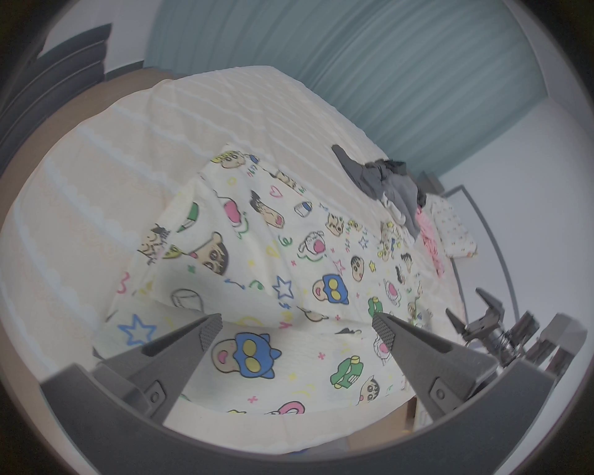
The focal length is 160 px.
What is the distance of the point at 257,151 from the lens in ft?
0.853

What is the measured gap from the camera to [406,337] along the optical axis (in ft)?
0.182

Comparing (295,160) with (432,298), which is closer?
(295,160)

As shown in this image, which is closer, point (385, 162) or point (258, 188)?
point (258, 188)

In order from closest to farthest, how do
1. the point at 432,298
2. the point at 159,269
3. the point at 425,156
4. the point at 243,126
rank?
the point at 159,269, the point at 243,126, the point at 432,298, the point at 425,156

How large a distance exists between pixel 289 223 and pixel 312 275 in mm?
79

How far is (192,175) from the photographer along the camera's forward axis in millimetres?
173

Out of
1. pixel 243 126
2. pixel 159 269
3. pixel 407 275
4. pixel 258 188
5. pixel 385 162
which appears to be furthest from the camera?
pixel 385 162

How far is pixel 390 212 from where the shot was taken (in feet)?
1.597

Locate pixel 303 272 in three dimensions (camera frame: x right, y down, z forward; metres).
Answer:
(0.008, 0.044, 0.199)

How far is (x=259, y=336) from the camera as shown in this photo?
122 millimetres

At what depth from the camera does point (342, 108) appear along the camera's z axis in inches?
43.86

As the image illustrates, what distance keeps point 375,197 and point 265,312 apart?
0.453 m

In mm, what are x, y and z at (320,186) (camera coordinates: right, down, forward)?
(49, -105, 319)

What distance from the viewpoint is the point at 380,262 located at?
32.3 cm

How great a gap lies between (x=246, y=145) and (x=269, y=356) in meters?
0.304

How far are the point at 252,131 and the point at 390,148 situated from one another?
164.3cm

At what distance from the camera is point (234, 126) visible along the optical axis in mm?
258

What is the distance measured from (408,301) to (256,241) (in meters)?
0.387

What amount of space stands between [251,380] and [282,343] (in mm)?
42

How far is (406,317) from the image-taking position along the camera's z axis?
0.286 m

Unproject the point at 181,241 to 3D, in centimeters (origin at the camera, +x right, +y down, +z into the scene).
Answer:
(-11.0, 0.4, 13.4)

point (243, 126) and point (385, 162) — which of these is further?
point (385, 162)
